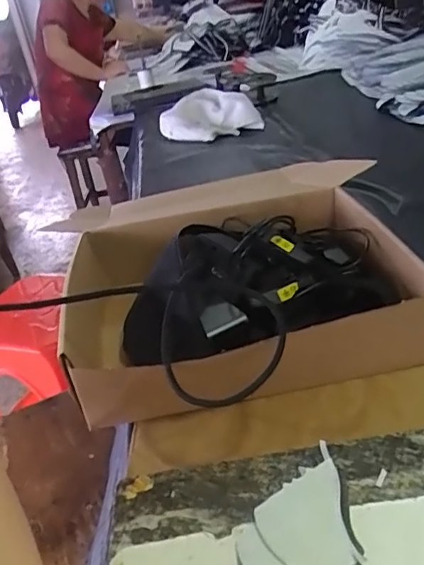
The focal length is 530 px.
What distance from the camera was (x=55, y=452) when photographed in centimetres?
79.1

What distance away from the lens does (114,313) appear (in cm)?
59.7

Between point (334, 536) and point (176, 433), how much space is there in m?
0.170

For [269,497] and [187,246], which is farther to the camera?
[187,246]

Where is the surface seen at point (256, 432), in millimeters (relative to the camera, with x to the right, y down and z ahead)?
(37, 126, 440)

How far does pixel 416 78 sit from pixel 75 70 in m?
1.365

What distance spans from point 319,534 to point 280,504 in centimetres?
3.5

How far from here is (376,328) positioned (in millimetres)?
447

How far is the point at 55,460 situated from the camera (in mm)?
782

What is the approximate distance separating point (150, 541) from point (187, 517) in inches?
1.15

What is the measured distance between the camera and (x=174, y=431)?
1.490ft

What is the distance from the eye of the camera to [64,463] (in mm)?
770

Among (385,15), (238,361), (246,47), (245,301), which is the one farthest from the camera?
(246,47)

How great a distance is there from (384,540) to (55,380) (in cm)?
83.3

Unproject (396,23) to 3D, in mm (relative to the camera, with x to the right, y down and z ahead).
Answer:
(501, -701, 1466)

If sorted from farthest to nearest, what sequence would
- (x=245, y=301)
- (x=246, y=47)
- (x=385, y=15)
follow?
1. (x=246, y=47)
2. (x=385, y=15)
3. (x=245, y=301)

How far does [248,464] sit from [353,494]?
0.076 meters

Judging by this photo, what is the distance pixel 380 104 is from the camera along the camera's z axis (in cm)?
133.9

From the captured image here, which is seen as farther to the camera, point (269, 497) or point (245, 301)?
point (245, 301)

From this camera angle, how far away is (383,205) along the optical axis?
2.814ft

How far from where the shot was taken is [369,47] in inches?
62.36

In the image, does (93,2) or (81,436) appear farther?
(93,2)

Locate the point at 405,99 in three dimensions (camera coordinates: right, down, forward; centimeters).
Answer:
(45.2, -42.5, 125.4)
